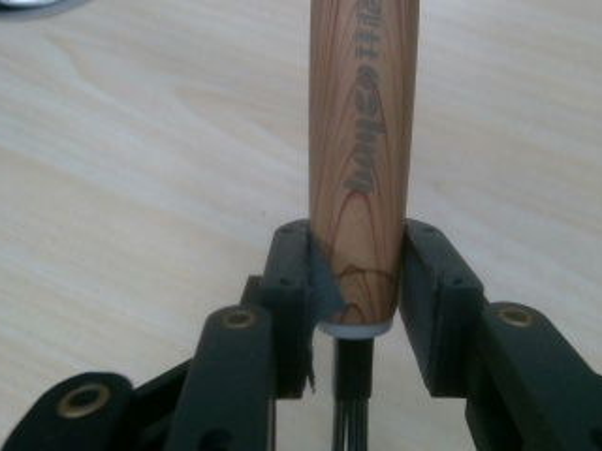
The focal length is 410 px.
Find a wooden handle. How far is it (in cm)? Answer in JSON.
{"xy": [364, 47], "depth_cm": 8.3}
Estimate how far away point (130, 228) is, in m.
0.205
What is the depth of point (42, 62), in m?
0.232
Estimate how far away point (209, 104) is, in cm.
22.2
